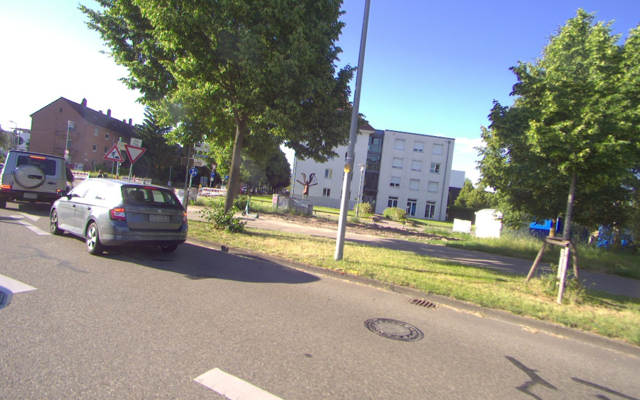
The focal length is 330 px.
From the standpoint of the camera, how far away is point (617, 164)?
657 cm

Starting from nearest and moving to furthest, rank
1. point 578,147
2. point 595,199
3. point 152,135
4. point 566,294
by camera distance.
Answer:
point 578,147 < point 566,294 < point 595,199 < point 152,135

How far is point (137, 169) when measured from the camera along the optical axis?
220 feet

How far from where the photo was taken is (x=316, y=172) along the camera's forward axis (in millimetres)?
48237

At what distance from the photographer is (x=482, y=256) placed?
12552mm

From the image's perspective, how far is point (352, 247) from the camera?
10809mm

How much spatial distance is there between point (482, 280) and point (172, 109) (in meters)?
11.9

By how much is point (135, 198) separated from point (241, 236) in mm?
3794

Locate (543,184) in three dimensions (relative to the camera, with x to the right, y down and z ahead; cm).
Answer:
(489, -53, 724)

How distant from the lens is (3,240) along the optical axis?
6.45 m

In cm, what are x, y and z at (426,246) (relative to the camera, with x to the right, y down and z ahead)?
(442, 152, 1384)

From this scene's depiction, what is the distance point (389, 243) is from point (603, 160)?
7995 millimetres

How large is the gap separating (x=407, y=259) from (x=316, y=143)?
4.54 m

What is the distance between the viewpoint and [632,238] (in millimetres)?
19701

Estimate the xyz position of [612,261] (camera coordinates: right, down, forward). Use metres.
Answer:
(11.45, 2.00, 12.95)

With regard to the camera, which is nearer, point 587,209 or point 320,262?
point 320,262

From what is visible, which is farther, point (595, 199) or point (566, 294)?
point (595, 199)

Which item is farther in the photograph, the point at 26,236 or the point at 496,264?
the point at 496,264

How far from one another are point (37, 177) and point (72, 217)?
594 cm

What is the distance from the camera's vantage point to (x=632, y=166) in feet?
22.1

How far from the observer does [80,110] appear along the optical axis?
59.5m

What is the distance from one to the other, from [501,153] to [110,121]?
7588 cm

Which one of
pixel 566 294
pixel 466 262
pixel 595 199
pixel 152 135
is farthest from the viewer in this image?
pixel 152 135
